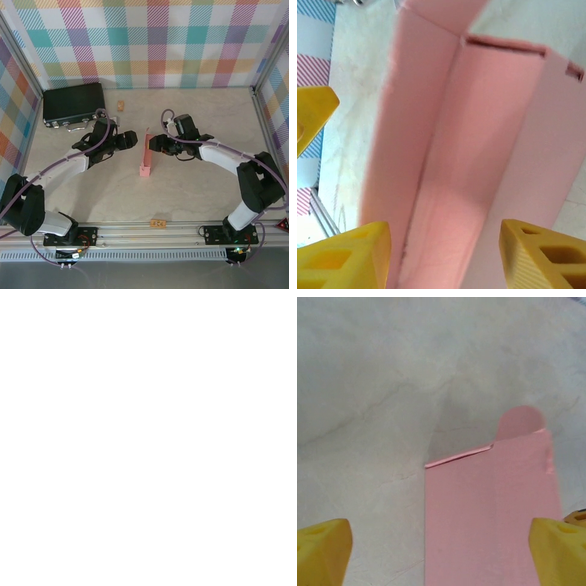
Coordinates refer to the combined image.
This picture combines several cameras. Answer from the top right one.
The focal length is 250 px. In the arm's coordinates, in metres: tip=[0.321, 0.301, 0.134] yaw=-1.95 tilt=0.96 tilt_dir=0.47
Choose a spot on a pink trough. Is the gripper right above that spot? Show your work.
Pink trough: at (462, 146)
Going straight down, the gripper lands at: (471, 226)
Error right in the image ≈ -0.001 m
Error up in the image ≈ 0.034 m
Image right, in the arm's axes = (cos(yaw), sin(yaw)) = (cos(-1.95), sin(-1.95)) = (-0.370, -0.929)
Image up, in the arm's axes = (-sin(yaw), cos(yaw)) = (0.929, -0.370)
Move = error right × image right + error up × image up = -0.001 × (-0.370, -0.929) + 0.034 × (0.929, -0.370) = (0.032, -0.012) m
Target = tip + move = (0.321, 0.301) + (0.032, -0.012) = (0.353, 0.289) m
Distance to move = √(0.032² + (-0.012)²) = 0.034 m
Lined up (within 0.02 m)? 0.034 ≥ 0.02, so no
